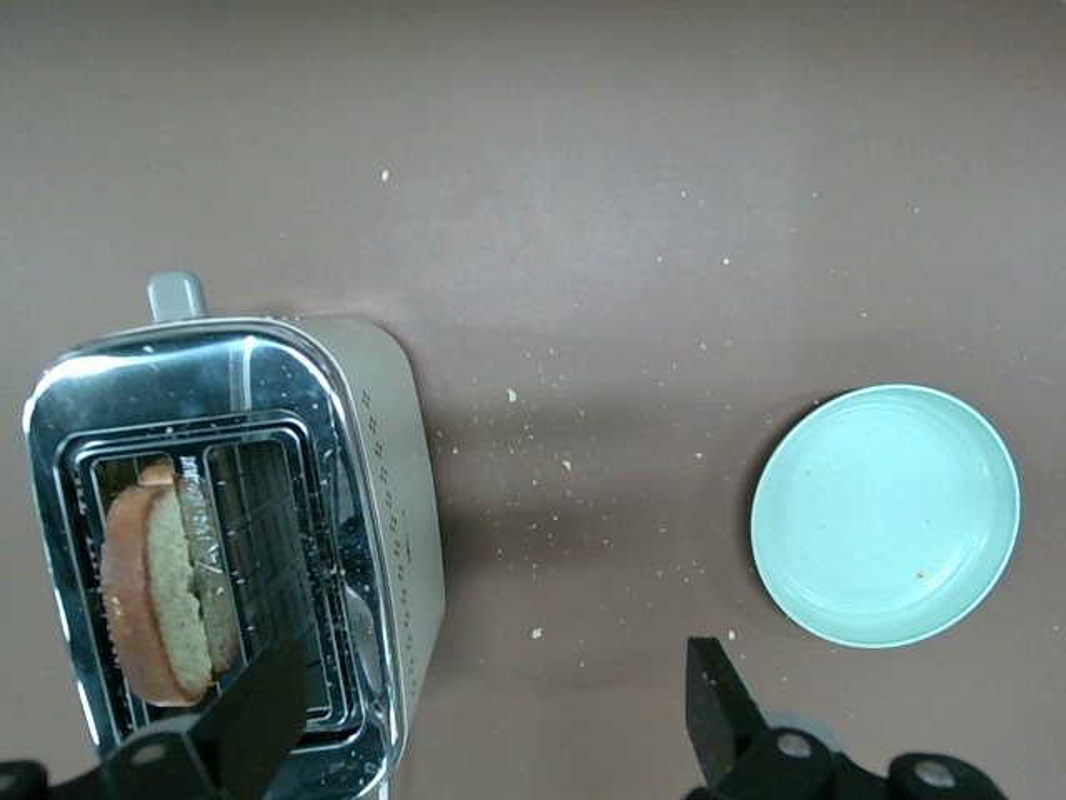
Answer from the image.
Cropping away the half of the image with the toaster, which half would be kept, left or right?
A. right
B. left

A

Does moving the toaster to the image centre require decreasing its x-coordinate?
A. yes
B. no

B

